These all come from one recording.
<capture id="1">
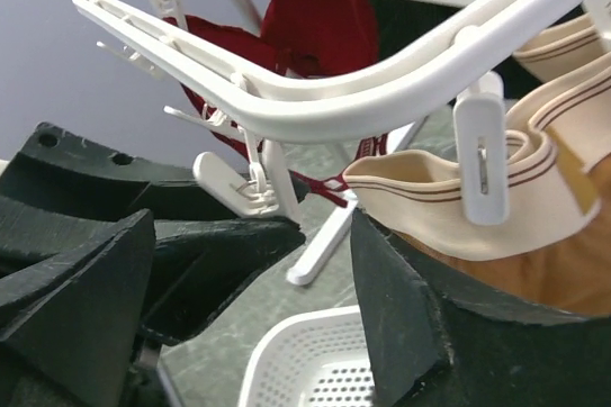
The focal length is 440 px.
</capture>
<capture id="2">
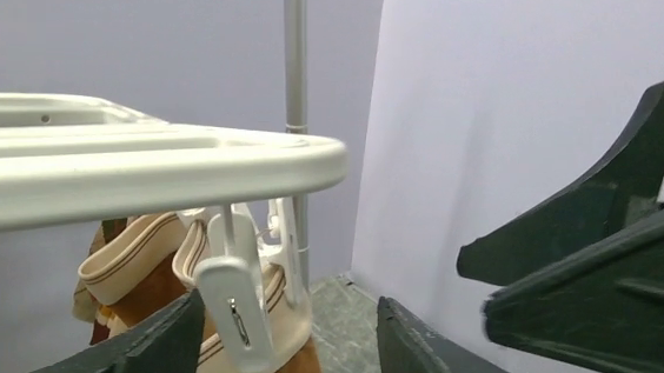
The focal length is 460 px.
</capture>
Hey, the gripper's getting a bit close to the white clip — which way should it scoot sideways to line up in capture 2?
left
